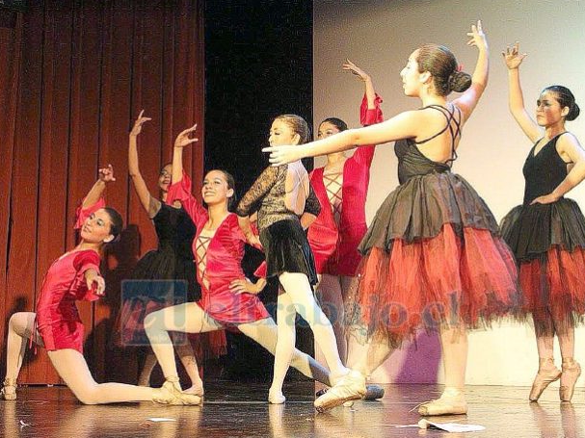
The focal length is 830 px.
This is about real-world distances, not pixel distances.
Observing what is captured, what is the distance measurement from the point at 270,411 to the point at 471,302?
37.7 inches

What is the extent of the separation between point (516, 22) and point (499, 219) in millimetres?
1230

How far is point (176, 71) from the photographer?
570 cm

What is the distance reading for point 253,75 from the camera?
18.9 ft

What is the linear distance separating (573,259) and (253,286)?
150cm

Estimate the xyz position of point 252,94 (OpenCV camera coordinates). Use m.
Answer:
(-0.27, -0.86, 5.75)

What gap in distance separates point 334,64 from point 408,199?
311 cm

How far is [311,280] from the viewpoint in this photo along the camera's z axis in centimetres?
366

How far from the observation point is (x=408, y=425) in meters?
2.75

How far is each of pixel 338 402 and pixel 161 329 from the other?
4.46 feet

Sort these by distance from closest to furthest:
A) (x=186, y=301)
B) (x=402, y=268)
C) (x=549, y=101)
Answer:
1. (x=402, y=268)
2. (x=549, y=101)
3. (x=186, y=301)

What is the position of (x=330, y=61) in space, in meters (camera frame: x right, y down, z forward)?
(0.27, -1.12, 5.91)

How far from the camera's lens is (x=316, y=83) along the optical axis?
5.95 metres

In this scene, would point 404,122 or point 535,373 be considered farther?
point 535,373

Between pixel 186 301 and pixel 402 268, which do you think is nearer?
pixel 402 268

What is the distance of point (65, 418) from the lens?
3166 millimetres

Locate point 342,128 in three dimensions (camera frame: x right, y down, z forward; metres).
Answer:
(0.26, -0.48, 4.40)

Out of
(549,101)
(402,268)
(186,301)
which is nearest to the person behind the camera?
(402,268)

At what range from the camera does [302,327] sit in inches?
216

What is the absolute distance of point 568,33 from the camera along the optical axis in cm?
504

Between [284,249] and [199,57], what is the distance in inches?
101

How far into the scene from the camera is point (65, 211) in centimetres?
538

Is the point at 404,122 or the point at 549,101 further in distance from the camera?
the point at 549,101
